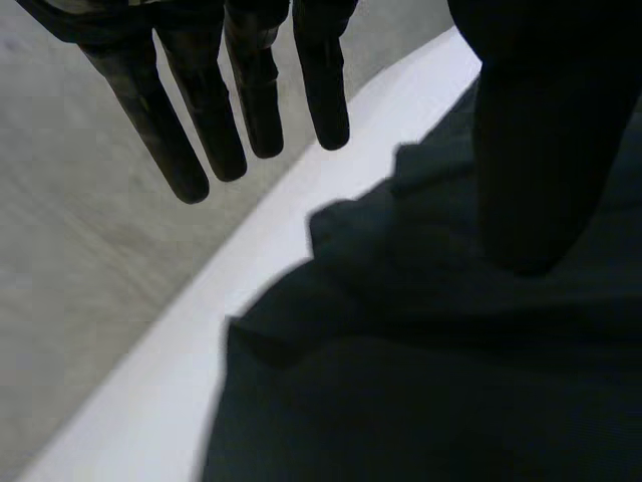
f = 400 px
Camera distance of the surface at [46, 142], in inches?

18.7 inches from the camera.

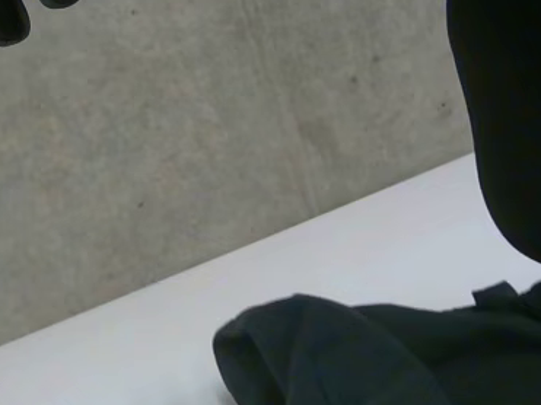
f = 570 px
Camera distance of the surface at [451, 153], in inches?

31.4 inches from the camera.

